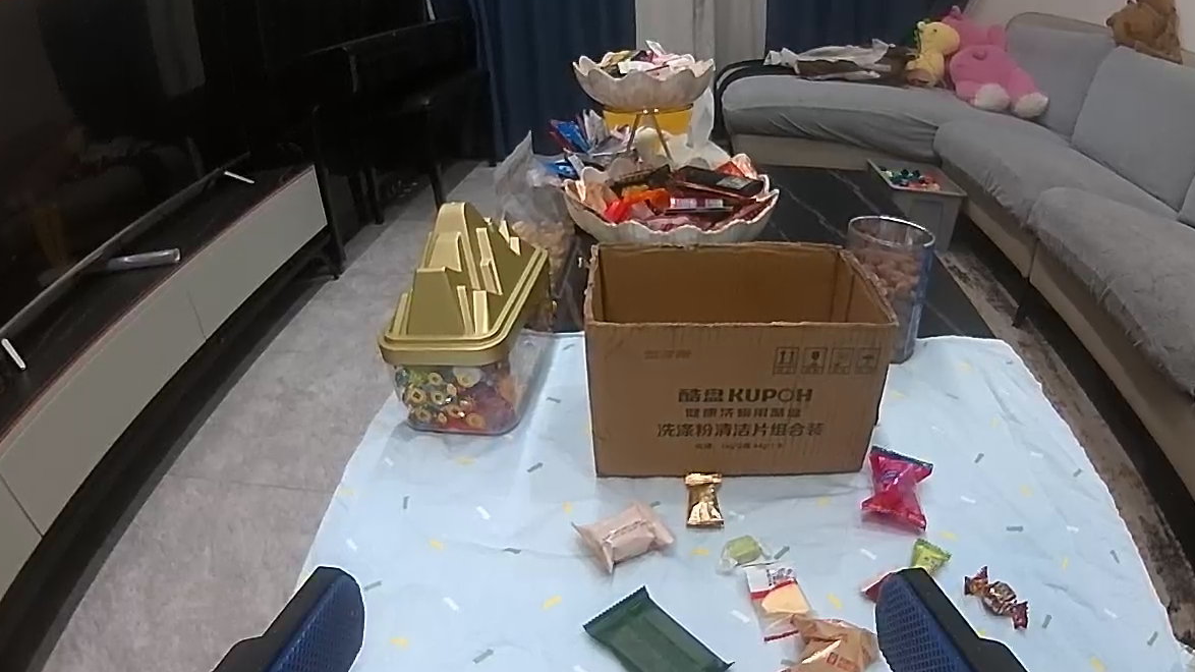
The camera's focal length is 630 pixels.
Query: If this photo were mirrored by mistake, on which side of the magenta pouch would the gold-lidded candy jar appear, right or left?
Result: right
Query: To swap the dark green packet at pixel <656, 648> and the gold-lidded candy jar, which way should someone at the camera slide the gold-lidded candy jar, left or right?
Result: right
Query: If the pink wrapped cake started tipping sideways toward the magenta pouch, which side of the pink wrapped cake, right or left as the camera sees it, would need a brace?
Result: right
